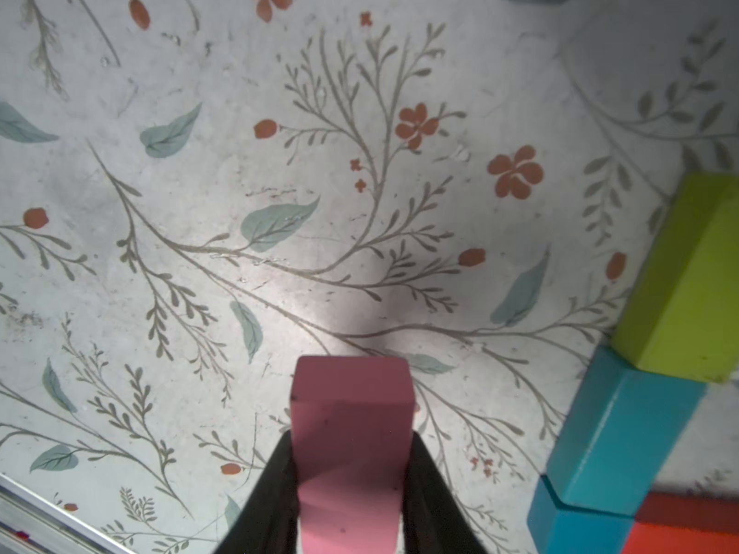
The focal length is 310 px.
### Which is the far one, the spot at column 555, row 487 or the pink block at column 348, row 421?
the spot at column 555, row 487

